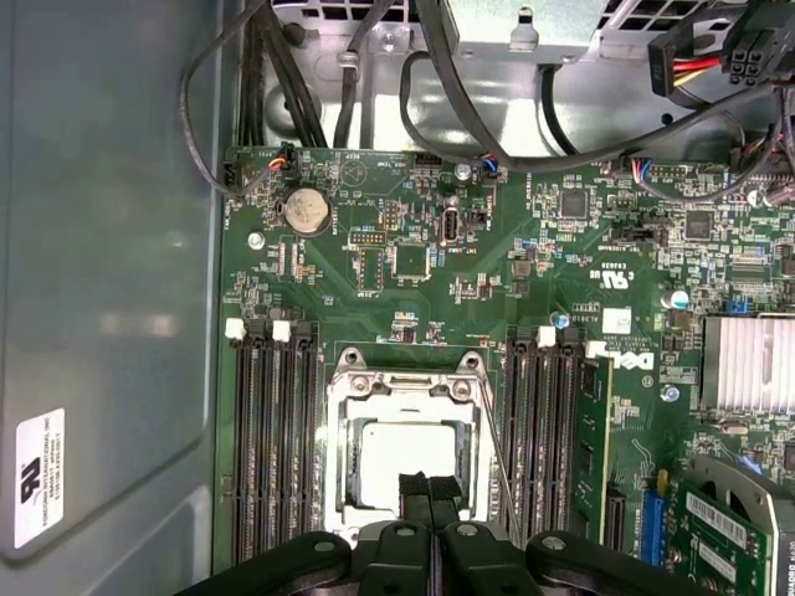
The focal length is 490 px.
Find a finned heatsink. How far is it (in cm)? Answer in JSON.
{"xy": [745, 363], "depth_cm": 21.8}
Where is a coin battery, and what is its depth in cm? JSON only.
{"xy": [307, 209], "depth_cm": 22.2}
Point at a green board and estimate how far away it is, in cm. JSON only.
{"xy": [410, 286], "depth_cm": 22.8}
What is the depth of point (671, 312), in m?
0.226
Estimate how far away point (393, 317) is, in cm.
22.8
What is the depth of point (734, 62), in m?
0.143
